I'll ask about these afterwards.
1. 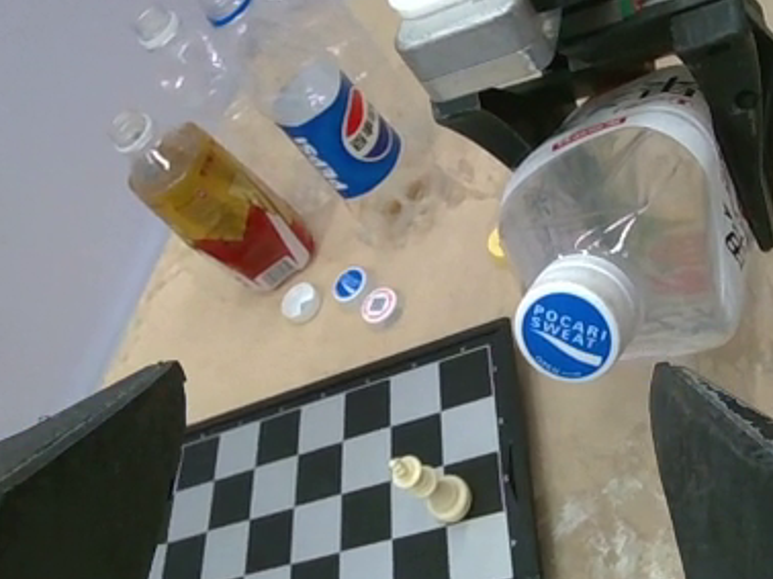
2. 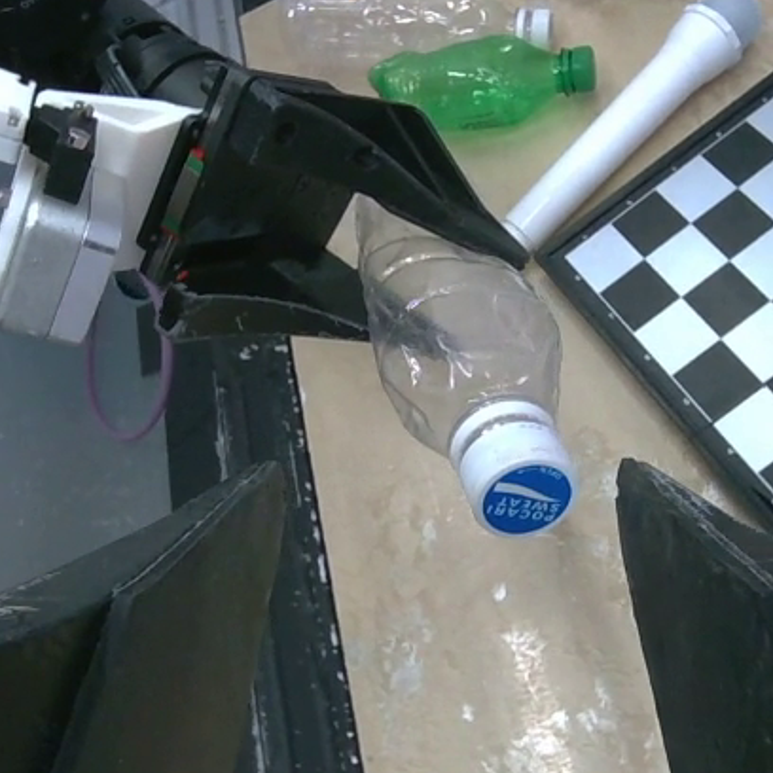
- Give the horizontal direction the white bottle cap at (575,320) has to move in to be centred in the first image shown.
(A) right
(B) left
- (B)
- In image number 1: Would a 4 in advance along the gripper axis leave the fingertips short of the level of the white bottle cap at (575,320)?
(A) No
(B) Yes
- (A)
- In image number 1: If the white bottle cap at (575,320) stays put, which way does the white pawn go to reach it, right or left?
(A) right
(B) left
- (A)
